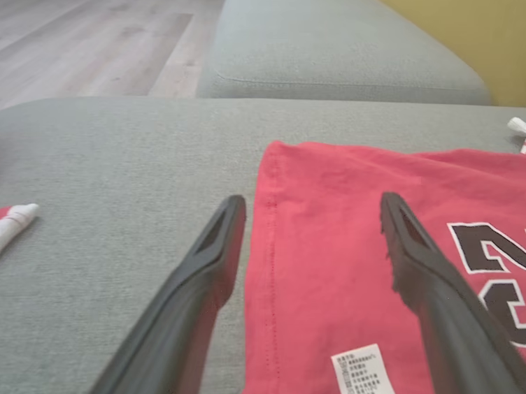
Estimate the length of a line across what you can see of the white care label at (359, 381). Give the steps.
Actual span ≈ 2.5 cm
Endpoints: (339, 388), (386, 374)
Span in pixels = √((386 − 339)² + (388 − 374)²) = 49 px
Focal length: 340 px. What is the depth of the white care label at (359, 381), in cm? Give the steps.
Distance from the camera = focal length × actual span / span in pixels = 340 × 2.5 / 49 = 17.3 cm
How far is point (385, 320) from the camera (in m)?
0.191
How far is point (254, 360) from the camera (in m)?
0.173
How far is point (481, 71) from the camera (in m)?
0.750
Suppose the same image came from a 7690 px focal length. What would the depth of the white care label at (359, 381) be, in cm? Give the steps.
Distance from the camera = focal length × actual span / span in pixels = 7690 × 2.5 / 49 = 392.3 cm
